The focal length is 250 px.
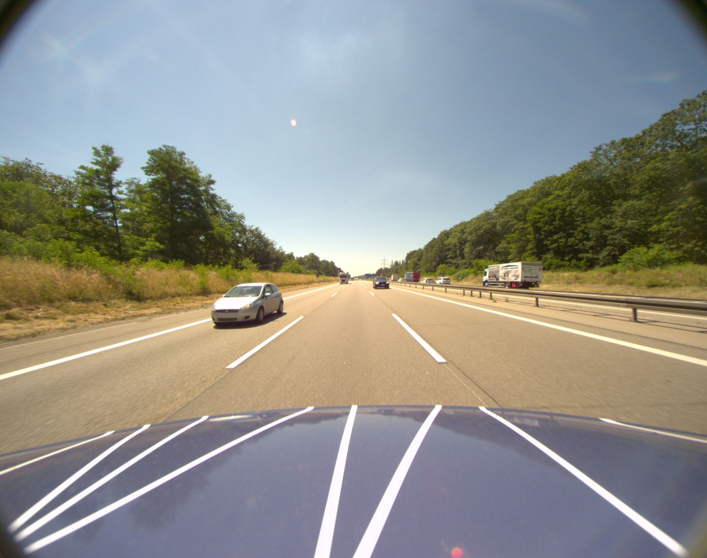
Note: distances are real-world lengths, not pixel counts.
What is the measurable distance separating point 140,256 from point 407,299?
3033 cm

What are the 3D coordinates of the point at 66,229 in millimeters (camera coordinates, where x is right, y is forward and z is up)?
(-30670, 26445, 5561)

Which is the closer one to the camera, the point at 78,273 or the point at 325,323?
the point at 325,323

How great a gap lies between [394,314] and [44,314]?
1368cm

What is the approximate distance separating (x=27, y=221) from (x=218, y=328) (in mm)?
28933

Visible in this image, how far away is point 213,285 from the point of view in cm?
2158

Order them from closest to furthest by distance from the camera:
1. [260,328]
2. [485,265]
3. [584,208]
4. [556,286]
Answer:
[260,328], [556,286], [584,208], [485,265]

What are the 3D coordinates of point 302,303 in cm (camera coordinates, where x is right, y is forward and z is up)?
(-373, 1765, -151)

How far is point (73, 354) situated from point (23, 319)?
17.4 feet

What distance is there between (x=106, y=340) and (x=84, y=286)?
22.2ft

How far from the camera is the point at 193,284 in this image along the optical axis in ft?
62.8

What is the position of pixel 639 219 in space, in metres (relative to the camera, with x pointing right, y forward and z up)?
(42.18, 36.84, 9.27)

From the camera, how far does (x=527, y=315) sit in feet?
31.7

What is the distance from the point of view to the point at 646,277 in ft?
83.1

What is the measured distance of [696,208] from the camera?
3122cm

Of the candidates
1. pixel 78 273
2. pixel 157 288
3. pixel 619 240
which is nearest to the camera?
pixel 78 273

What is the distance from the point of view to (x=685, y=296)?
2062cm

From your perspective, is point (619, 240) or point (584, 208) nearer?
point (619, 240)

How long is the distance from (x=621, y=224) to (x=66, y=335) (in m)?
57.9

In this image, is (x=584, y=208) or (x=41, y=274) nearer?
(x=41, y=274)

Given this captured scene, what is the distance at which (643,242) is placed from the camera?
127 feet

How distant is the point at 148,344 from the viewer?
7.07 meters

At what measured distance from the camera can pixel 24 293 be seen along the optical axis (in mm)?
9521
